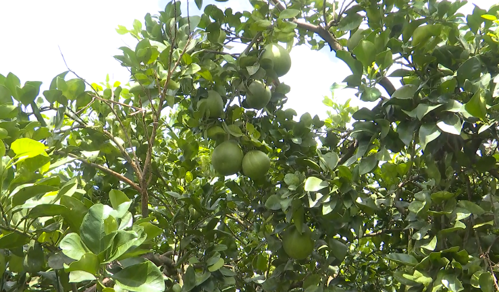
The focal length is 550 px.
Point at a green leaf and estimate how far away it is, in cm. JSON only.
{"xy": [94, 228], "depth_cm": 131.4}
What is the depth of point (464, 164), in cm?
197.8
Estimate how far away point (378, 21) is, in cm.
205.4
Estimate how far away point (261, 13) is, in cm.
211.5
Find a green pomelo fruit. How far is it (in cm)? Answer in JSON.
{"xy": [227, 158], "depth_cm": 210.1}
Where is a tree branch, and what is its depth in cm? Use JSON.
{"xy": [102, 169], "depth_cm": 206.7}
